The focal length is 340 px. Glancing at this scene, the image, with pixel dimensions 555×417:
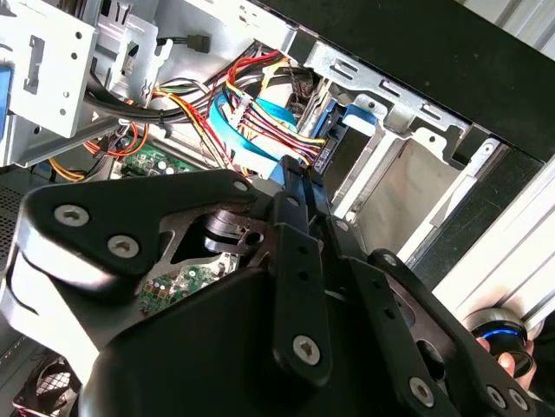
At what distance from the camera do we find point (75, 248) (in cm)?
6.5

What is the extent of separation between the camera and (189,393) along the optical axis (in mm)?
55

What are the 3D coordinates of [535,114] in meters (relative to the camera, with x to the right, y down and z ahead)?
(0.114, -0.041, 0.149)

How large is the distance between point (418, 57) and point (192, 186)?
11.1cm

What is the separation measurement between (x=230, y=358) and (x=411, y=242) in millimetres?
149

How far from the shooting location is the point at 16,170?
0.358 meters

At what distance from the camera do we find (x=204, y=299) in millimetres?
74

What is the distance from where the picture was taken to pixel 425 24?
0.139 metres

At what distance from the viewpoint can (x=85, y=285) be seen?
0.220 ft

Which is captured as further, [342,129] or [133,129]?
[133,129]

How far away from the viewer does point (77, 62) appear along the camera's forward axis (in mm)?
167

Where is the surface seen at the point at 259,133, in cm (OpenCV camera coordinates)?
(-0.9, -3.8, 17.8)

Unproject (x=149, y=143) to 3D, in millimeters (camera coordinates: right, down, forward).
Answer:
(-126, -63, 341)

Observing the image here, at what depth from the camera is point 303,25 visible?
142mm

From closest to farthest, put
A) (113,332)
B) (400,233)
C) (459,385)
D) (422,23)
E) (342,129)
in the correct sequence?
(113,332) → (459,385) → (422,23) → (342,129) → (400,233)

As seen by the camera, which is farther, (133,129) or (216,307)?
(133,129)

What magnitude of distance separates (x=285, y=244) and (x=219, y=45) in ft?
0.882

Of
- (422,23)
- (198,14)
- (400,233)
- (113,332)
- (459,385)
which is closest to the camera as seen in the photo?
(113,332)

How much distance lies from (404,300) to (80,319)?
0.300 ft

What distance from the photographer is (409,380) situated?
0.069 m

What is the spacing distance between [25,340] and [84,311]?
386 mm

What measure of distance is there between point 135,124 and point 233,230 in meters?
0.267

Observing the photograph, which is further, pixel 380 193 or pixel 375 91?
pixel 380 193
